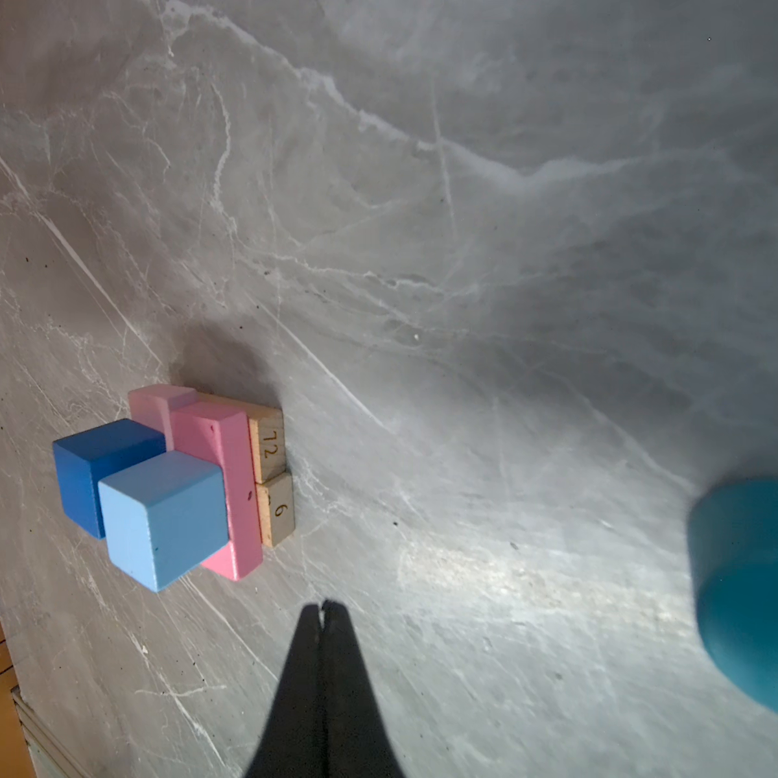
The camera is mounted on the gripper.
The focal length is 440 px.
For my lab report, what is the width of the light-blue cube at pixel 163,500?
4.0 centimeters

